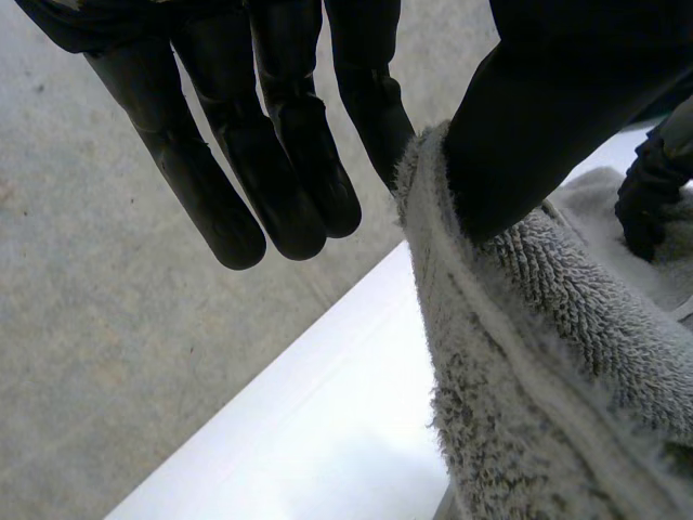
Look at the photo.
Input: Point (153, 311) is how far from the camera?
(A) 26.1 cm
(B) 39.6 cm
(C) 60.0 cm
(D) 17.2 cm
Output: C
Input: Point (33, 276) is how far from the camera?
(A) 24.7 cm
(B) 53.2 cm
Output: B
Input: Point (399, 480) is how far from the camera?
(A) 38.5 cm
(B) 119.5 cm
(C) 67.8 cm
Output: A
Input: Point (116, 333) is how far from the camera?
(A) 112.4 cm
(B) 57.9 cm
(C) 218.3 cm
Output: B
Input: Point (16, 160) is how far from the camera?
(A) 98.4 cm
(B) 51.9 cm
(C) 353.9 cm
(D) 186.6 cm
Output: B
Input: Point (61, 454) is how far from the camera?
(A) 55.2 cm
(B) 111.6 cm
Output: A
